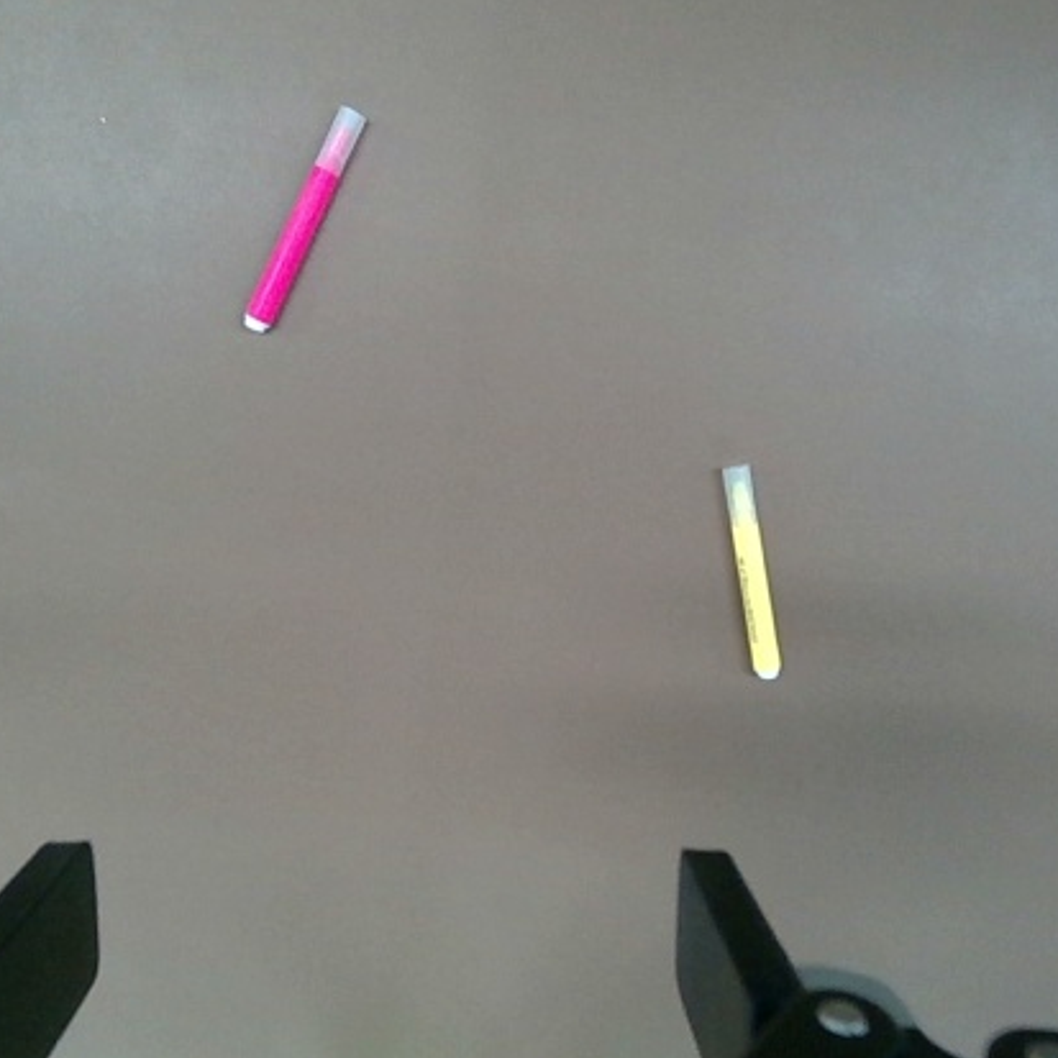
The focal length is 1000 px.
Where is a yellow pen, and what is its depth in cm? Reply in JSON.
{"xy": [739, 480], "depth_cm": 58.6}
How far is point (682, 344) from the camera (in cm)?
57.6
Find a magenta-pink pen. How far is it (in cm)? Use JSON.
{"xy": [316, 198], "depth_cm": 55.7}
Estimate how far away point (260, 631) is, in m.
0.613
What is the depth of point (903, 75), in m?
0.546
